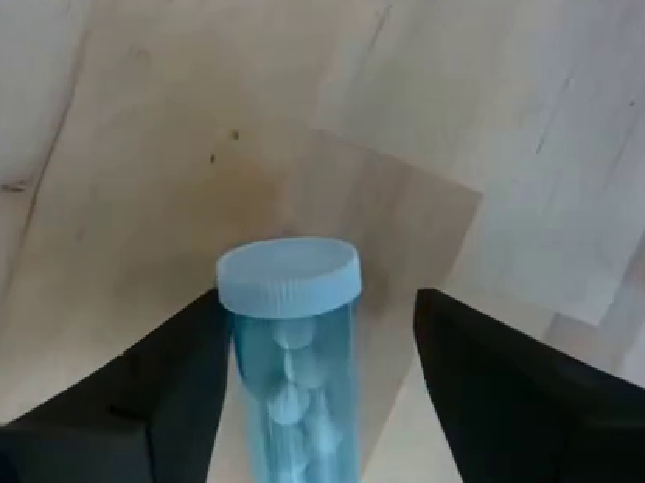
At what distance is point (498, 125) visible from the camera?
0.102m

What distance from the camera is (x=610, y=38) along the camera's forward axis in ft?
0.337

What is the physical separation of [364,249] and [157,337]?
4.3 centimetres

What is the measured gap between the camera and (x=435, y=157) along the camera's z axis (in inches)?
3.95

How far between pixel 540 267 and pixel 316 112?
2.33 inches

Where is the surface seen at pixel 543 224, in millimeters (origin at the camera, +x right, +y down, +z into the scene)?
(46, -4, 110)

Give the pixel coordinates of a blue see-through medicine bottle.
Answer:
(288, 375)

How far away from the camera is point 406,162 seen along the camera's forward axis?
0.325ft

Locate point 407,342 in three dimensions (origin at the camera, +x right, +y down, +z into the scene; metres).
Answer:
(0.018, 0.021, 0.109)

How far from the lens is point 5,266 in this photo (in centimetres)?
8.6

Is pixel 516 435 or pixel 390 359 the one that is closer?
pixel 516 435

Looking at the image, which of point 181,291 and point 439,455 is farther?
point 439,455

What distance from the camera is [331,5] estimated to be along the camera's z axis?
8.8 centimetres

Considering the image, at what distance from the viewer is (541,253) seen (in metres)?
0.112

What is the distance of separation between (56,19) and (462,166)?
0.254ft

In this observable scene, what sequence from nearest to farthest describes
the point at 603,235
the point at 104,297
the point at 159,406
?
1. the point at 159,406
2. the point at 104,297
3. the point at 603,235

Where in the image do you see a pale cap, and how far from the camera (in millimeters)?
(288, 278), 85 millimeters

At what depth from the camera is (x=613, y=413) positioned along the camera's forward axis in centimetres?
6.2

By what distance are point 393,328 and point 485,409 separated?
0.029 meters
